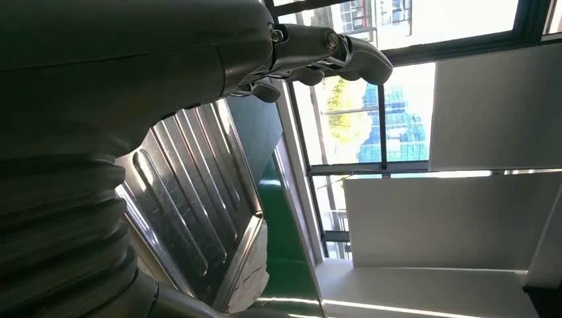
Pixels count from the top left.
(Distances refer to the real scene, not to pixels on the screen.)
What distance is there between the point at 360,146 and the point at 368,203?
0.53m.
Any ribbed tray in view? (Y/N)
Y.
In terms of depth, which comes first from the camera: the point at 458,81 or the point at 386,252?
The point at 458,81.
